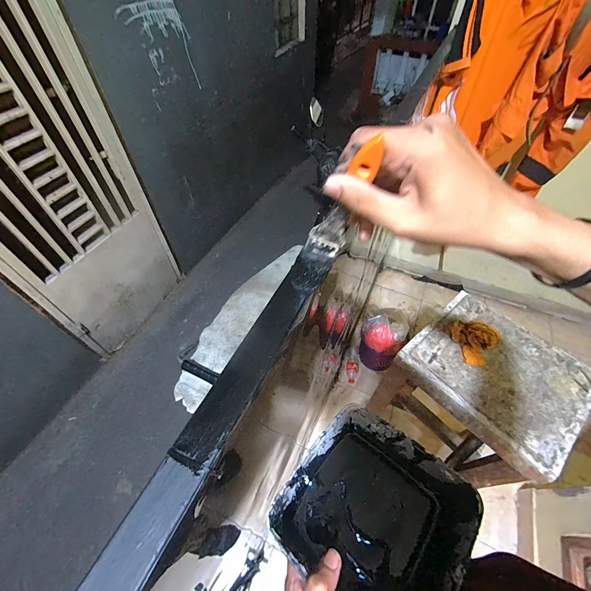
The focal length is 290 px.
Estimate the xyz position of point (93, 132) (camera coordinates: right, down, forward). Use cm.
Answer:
(-89.6, -72.3, 127.3)

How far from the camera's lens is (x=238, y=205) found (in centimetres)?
239.4

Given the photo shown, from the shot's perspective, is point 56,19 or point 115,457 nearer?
point 56,19

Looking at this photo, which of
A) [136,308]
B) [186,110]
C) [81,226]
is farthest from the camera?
[136,308]

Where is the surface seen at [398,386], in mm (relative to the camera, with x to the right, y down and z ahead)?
(363, 321, 1015)

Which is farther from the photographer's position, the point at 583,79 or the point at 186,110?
the point at 186,110

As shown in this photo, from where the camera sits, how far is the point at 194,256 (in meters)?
2.212

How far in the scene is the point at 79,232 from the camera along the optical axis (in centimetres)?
137.8

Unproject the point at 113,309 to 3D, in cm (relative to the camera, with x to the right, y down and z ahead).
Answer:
(-108.2, 8.4, 171.2)

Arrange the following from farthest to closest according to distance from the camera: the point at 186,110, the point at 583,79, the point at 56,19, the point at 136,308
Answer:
the point at 136,308 → the point at 186,110 → the point at 56,19 → the point at 583,79

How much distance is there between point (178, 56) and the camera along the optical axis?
1.516 m

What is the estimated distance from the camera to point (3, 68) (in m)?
0.940

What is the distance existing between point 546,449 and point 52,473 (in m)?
2.219

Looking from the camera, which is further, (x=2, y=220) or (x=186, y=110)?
(x=186, y=110)

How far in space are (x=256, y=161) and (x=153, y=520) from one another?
2.605m

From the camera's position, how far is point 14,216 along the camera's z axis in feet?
3.650

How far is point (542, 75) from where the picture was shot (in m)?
0.873

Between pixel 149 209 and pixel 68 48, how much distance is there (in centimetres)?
73.7

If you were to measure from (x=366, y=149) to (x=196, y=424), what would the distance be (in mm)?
256

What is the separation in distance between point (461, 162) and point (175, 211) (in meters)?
2.105

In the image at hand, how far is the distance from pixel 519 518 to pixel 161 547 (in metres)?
1.629

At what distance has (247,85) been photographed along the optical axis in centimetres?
212.9

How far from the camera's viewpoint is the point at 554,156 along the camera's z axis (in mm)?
1079
